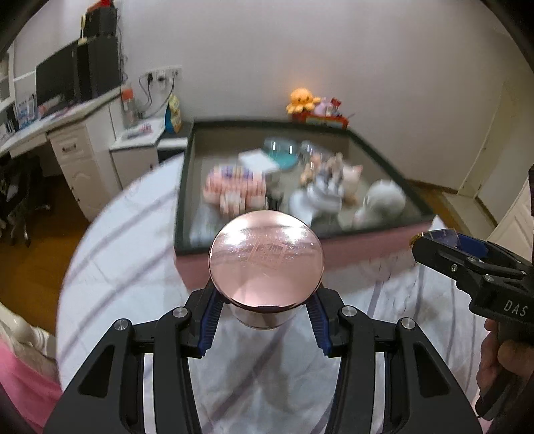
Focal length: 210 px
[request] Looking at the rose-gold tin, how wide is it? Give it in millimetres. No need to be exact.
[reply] 51
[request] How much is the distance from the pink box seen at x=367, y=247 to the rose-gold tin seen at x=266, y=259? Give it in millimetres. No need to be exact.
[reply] 130
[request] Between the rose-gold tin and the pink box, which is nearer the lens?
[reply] rose-gold tin
